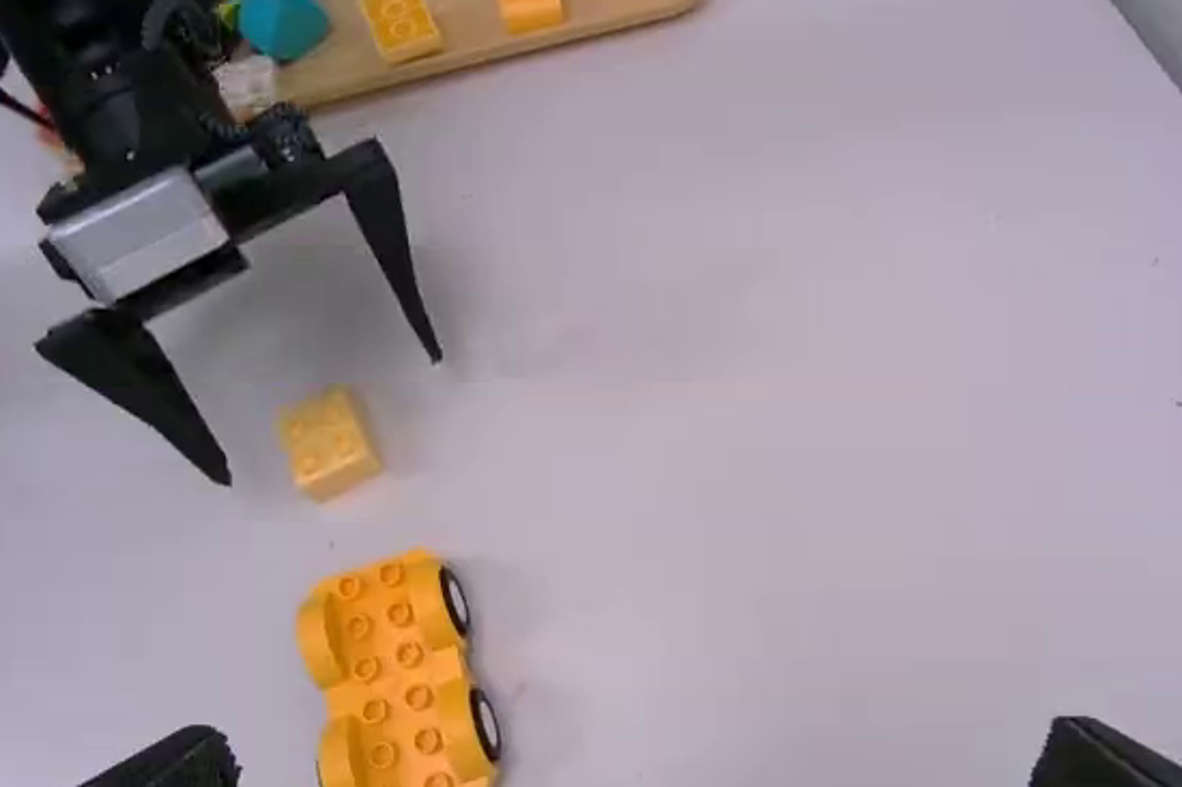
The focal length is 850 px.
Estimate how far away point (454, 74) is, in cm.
45.1
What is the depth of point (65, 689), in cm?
33.8
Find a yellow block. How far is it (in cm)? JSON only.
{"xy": [405, 33], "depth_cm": 43.7}
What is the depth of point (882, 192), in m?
0.397
